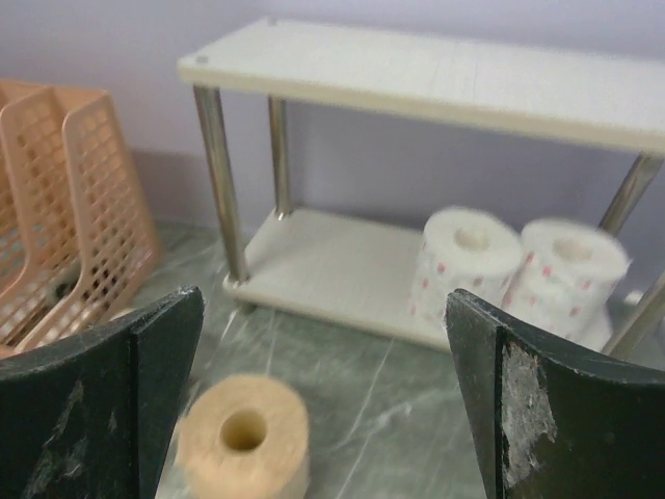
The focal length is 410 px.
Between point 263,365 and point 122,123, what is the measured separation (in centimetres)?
44.9

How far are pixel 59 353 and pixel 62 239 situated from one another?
58.8 cm

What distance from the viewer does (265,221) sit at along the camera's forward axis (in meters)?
0.651

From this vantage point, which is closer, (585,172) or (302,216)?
(585,172)

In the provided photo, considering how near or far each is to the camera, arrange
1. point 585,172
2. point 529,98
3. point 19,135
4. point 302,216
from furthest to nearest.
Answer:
1. point 302,216
2. point 585,172
3. point 19,135
4. point 529,98

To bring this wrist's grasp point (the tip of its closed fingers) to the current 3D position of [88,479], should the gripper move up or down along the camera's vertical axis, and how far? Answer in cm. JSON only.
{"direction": "down", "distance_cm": 3.0}

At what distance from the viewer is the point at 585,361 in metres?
0.081

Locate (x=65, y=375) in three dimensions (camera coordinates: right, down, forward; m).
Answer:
(-0.049, 0.023, 0.072)

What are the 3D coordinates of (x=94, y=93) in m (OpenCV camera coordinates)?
(-0.303, -0.189, 0.497)

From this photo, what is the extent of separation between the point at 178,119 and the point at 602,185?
0.631 metres

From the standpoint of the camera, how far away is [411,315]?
20.40 inches

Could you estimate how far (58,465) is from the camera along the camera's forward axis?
0.235 feet

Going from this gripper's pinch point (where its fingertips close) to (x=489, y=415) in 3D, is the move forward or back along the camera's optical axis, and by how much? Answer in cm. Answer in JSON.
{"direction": "back", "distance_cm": 3.9}

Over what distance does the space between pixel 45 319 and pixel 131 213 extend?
0.183 m

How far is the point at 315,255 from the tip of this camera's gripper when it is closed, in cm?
44.5

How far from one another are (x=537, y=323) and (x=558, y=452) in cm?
43.5

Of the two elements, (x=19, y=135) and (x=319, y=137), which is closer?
(x=19, y=135)

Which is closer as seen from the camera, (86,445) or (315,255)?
(86,445)

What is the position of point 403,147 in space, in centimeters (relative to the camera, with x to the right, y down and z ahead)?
(9.3, -14.6, 59.9)

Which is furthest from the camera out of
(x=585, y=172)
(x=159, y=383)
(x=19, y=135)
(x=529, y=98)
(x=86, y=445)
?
(x=585, y=172)

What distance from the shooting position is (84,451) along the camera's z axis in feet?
0.254

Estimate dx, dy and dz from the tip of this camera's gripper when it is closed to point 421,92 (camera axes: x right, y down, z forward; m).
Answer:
(0.069, -0.142, 0.180)

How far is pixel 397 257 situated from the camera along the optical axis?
1.964 ft

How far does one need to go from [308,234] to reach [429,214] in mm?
199

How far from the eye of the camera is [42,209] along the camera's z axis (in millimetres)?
526

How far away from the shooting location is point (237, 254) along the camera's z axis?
0.515 meters

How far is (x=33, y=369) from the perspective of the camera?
0.069 metres
